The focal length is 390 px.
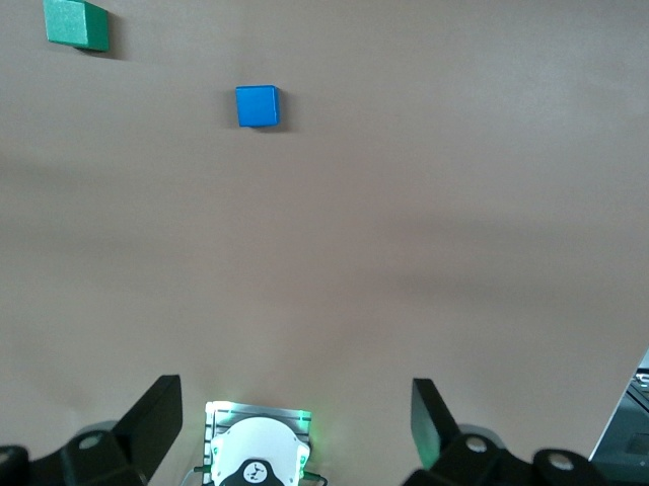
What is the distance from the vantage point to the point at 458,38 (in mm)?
524

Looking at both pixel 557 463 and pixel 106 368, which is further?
pixel 106 368

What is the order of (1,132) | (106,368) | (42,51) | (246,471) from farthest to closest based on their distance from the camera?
(106,368) → (246,471) → (1,132) → (42,51)

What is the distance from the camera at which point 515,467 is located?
4.04 inches

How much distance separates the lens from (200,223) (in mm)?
603

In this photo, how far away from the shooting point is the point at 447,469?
0.09 m

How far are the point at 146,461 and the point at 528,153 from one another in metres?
0.61

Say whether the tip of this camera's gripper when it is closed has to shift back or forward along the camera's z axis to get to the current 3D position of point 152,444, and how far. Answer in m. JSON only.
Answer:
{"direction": "back", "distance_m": 0.042}

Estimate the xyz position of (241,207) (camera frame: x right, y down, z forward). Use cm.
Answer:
(-12.9, -5.7, 59.6)

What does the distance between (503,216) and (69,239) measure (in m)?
0.68

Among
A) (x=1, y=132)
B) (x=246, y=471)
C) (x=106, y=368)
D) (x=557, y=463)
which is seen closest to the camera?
(x=557, y=463)

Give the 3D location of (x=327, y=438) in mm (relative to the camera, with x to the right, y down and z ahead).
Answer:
(0, 374, 750)

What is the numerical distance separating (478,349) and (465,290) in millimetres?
123

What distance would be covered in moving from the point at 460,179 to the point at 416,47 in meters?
0.20

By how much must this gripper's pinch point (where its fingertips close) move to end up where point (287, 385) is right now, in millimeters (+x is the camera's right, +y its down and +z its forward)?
(-61, 194, 543)

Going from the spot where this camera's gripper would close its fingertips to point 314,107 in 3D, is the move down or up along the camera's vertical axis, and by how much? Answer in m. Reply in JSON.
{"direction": "up", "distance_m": 0.252}

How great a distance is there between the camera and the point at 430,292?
2.131ft

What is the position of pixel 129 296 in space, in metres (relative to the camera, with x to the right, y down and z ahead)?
(-0.326, 0.085, 0.642)

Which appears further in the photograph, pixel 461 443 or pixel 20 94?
pixel 20 94

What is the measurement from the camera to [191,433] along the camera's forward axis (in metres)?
0.74

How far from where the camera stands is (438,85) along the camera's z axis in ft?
1.78

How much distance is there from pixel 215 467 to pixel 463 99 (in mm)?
722

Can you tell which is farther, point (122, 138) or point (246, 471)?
point (246, 471)

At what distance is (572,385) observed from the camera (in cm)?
71.9

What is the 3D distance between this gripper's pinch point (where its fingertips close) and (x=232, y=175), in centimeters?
46.5

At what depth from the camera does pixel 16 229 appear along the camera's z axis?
0.60m

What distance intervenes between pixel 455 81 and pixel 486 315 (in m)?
0.38
